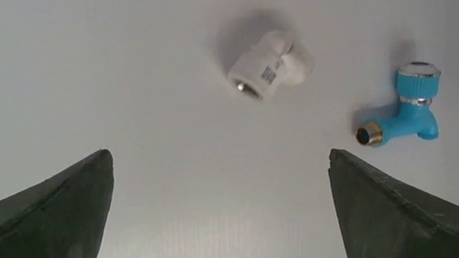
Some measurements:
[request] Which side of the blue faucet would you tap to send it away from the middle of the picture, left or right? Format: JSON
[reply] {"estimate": "left"}
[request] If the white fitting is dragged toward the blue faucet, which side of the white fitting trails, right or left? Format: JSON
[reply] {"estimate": "left"}
